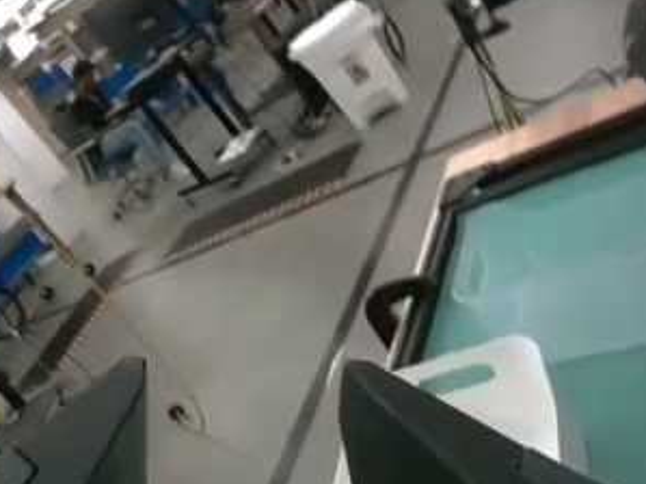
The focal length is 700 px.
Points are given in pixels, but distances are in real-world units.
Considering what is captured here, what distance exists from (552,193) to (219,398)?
2.073 m

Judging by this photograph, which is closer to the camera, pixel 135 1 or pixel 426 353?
pixel 426 353

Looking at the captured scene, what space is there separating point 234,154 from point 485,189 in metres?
4.017

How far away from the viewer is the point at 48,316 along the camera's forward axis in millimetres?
4705

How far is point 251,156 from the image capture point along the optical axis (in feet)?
15.702

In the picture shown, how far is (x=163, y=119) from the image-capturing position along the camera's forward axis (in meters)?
4.674

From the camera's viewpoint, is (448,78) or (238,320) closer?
(238,320)

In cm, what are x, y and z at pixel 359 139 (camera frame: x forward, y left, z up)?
(397.2, -17.6, 56.0)

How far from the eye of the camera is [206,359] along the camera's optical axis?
115.46 inches

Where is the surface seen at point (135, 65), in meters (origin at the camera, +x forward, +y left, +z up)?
(4.490, 1.239, 1.160)

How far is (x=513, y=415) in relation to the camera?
19.87 inches

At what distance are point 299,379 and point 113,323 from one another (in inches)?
75.02

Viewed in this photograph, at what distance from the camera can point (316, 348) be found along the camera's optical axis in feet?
8.283

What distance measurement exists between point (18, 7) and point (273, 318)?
3465 millimetres

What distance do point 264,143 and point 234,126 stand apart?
0.291 metres

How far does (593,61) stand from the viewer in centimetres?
306.1

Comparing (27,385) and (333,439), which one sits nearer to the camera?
(333,439)

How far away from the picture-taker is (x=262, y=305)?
3058 millimetres

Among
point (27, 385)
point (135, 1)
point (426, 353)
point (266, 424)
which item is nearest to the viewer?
point (426, 353)

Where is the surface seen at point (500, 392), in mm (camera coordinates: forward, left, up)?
(505, -116, -103)

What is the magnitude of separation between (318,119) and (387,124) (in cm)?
89.8

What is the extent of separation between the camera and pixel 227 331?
3.037 meters

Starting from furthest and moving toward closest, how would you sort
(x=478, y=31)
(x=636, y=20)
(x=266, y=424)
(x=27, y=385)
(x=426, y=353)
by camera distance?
(x=27, y=385), (x=266, y=424), (x=478, y=31), (x=426, y=353), (x=636, y=20)
